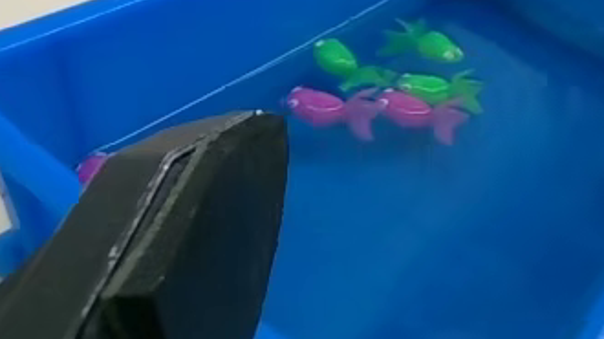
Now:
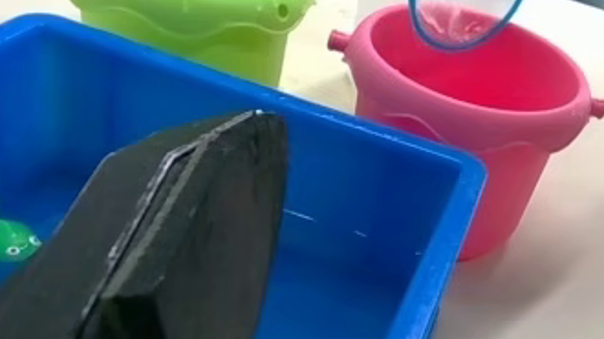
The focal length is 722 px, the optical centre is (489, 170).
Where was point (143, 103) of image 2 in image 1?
out of view
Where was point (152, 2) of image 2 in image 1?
out of view
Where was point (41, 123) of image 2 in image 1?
out of view
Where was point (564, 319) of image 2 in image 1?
out of view
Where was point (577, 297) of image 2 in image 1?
out of view
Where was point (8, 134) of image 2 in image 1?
out of view
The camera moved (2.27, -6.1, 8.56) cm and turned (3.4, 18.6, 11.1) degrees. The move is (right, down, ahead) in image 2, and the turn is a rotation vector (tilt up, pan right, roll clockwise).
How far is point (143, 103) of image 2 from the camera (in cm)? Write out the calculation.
Match in image 1: out of view, so can't triangulate
Depth ~ 29.0 cm
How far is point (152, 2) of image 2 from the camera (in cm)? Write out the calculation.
Match in image 1: out of view, so can't triangulate
Depth ~ 30.4 cm
